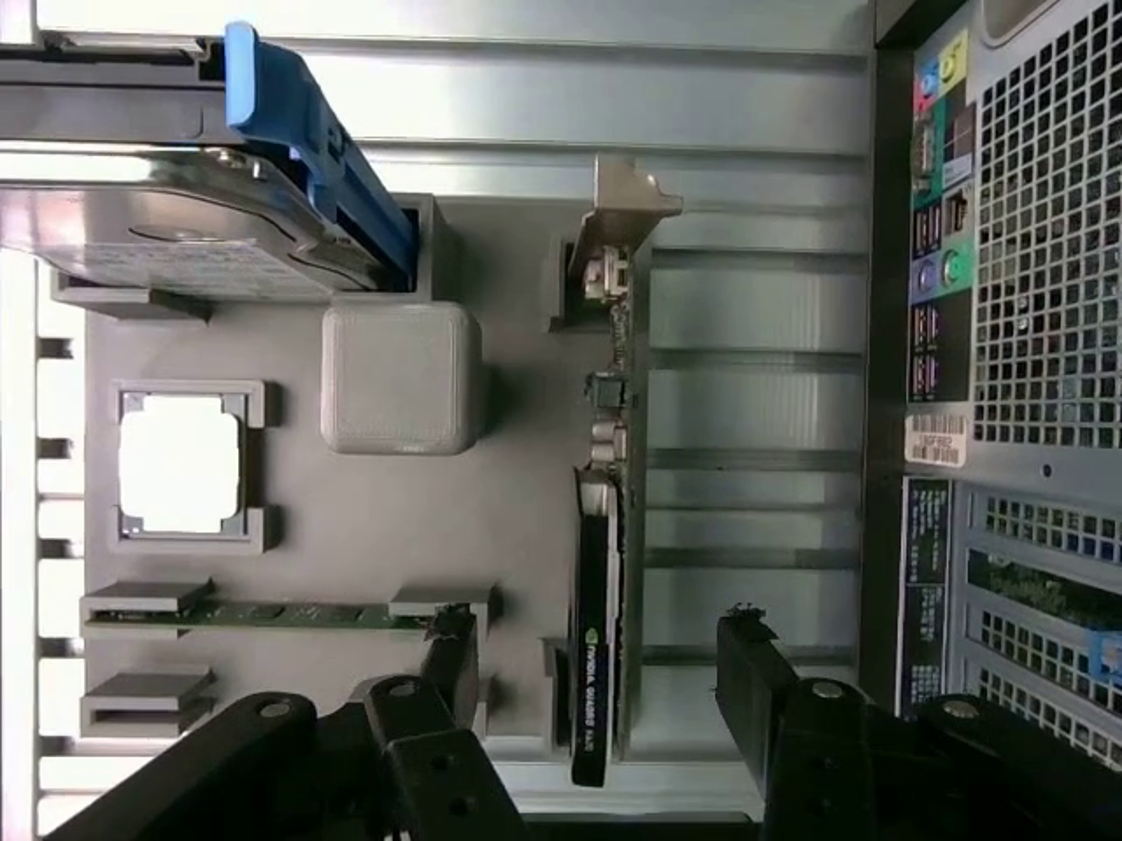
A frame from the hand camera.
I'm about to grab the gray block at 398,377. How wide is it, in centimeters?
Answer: About 3.0cm, judging by the image.
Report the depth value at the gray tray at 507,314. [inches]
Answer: It's 10.6in away.
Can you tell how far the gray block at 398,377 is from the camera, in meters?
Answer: I'd estimate 0.128m.
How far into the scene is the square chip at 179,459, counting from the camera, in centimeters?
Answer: About 25.0cm.
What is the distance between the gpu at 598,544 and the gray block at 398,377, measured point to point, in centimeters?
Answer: Somewhere around 8.8cm.
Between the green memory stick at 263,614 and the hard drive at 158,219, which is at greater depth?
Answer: The green memory stick, by depth.
